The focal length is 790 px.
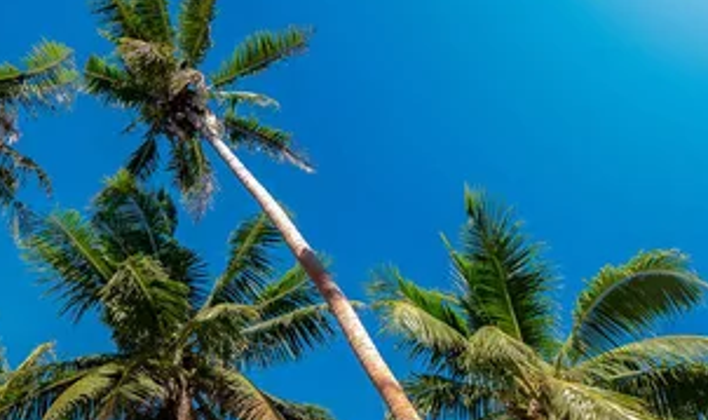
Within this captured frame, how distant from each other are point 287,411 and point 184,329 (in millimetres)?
2861

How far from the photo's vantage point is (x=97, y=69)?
1565 centimetres

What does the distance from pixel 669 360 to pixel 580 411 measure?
3316mm

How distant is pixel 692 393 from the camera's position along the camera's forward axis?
1384 centimetres

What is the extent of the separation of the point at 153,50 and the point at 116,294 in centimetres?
456

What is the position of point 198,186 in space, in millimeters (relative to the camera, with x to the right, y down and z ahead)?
(-3284, -500, 16299)

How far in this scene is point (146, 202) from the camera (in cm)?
1677

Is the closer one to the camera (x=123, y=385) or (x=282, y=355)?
(x=123, y=385)

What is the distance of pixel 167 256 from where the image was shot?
655 inches

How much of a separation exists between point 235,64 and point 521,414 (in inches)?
334

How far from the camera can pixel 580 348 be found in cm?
1408

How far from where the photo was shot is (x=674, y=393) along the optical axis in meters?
13.9

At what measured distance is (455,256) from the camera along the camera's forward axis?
47.8 ft

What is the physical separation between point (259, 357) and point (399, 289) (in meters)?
4.32

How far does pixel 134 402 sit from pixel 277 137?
5.80 metres

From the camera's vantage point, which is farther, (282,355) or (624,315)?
(282,355)

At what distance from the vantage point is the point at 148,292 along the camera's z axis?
14106 millimetres

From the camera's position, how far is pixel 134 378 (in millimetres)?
14086

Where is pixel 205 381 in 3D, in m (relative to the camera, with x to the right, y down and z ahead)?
(-2.90, 3.30, 15.23)

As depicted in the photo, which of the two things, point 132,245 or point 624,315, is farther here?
point 132,245

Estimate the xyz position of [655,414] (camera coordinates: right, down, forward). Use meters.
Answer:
(5.13, 3.48, 13.96)
